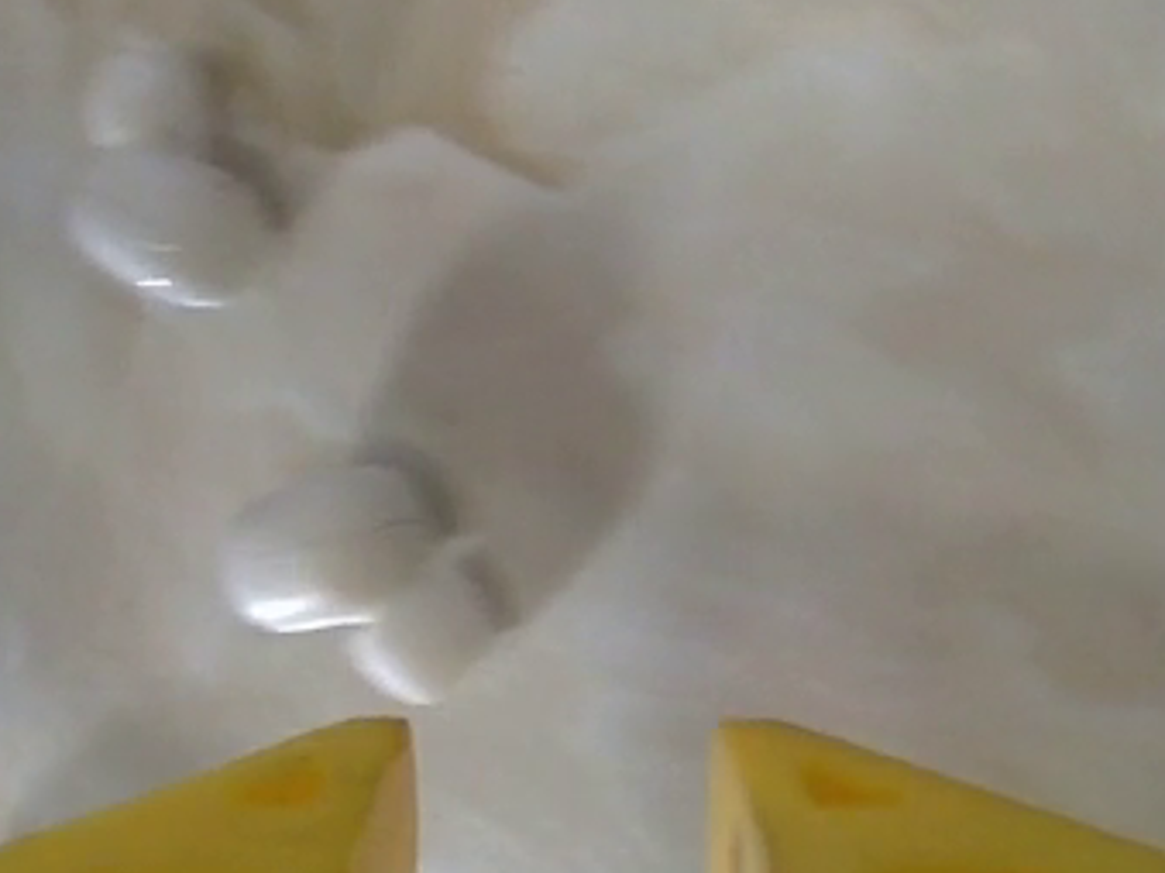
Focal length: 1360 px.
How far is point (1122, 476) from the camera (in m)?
0.089
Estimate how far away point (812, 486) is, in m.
0.103
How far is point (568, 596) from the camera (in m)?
0.121
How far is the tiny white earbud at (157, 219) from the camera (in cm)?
14.2
